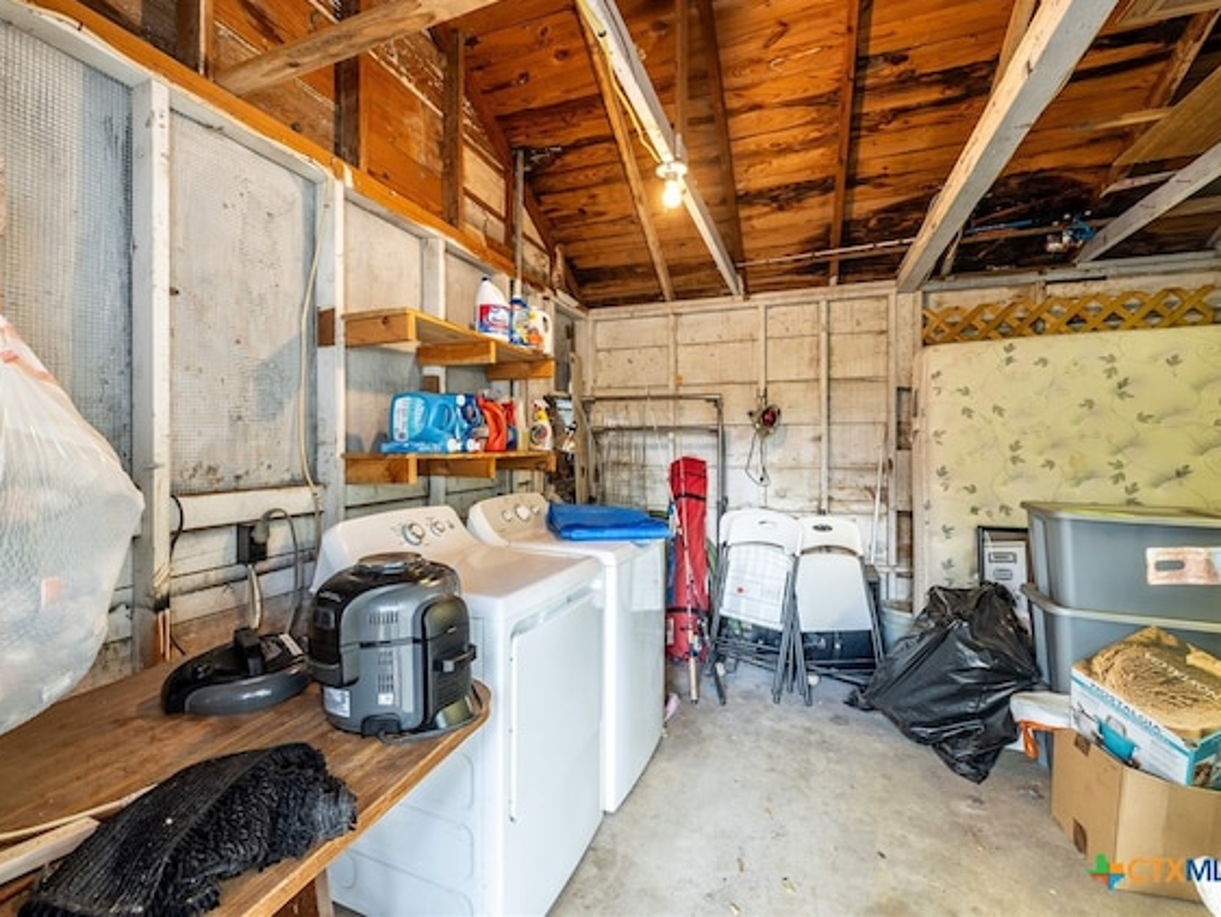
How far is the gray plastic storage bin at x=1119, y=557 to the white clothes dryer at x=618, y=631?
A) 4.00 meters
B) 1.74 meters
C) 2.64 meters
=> B) 1.74 meters
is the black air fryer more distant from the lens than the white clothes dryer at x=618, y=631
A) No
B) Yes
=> A) No
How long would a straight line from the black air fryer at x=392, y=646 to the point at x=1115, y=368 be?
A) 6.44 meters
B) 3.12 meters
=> B) 3.12 meters
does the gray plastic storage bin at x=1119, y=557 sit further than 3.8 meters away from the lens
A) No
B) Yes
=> A) No
